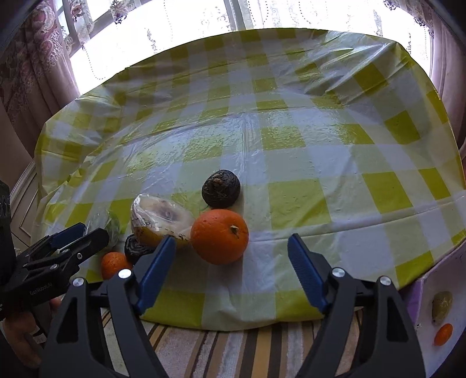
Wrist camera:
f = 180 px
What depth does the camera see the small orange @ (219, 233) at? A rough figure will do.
about 0.12 m
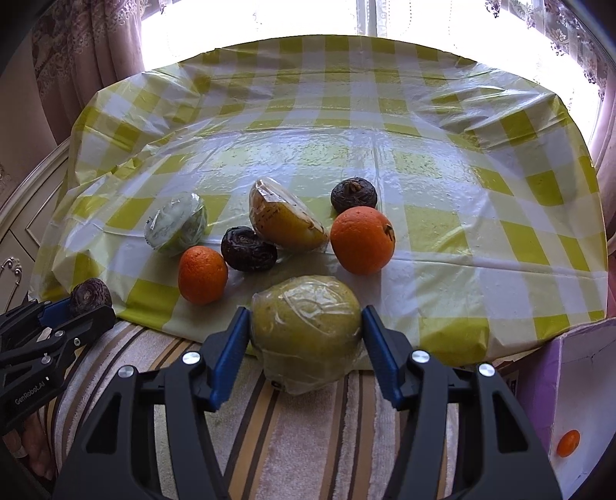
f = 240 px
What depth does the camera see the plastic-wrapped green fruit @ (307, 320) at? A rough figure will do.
about 0.10 m
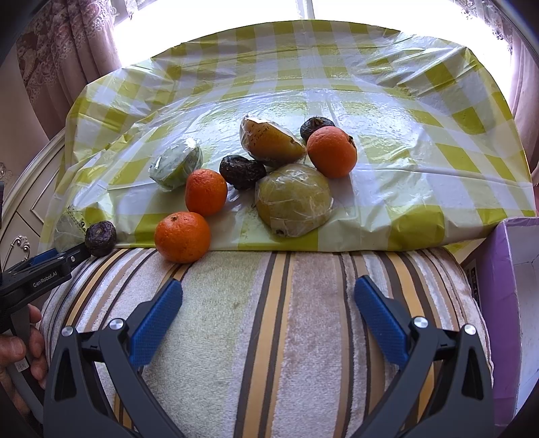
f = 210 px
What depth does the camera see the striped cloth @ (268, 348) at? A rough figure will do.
about 0.08 m
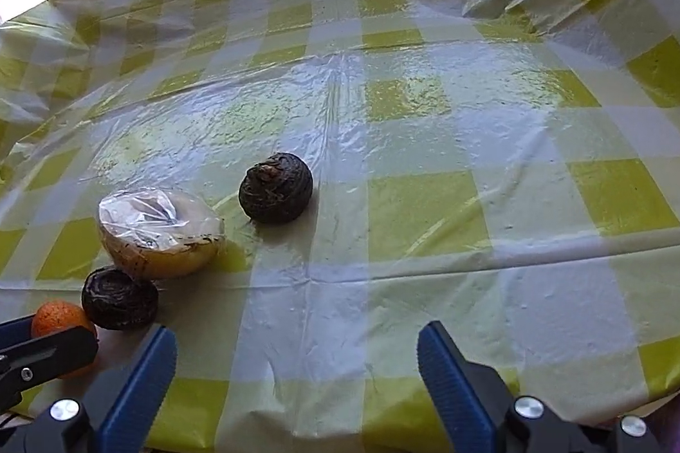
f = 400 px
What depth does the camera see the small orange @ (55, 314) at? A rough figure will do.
about 0.16 m
